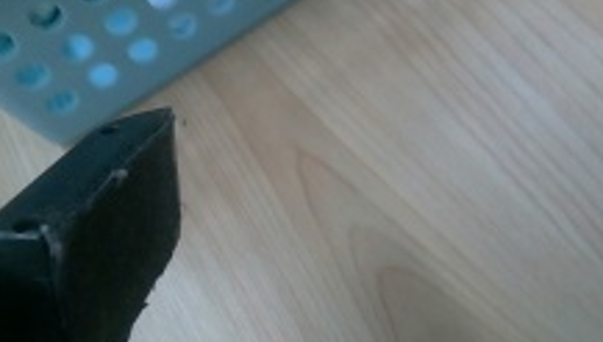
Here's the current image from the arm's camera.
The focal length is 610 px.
**Question:** need distance the surface at (284, 268) to the surface at (195, 190)
I need it in centimeters. Just the number.
**Answer:** 4.0

**Question:** Give me the depth of the surface at (195, 190). I need it in centimeters. Just the number.
**Answer:** 19.5

**Question:** Does the surface at (329, 43) lie farther from the camera than the surface at (18, 29)? Yes or no?
**Answer:** yes

**Question:** Measure how far the surface at (237, 201) and the surface at (329, 43) are from each other. I need it in centimeters. Just the number.
**Answer:** 6.4

**Question:** depth check: the surface at (184, 123) beyond the surface at (284, 268)? Yes or no?
**Answer:** yes

**Question:** Range to the surface at (143, 45) in centimeters? Just the number.
**Answer:** 19.5

**Question:** Estimate how far the surface at (184, 123) lies from the surface at (18, 29) in the physical scene. I need it in centimeters. Just the number.
**Answer:** 6.0

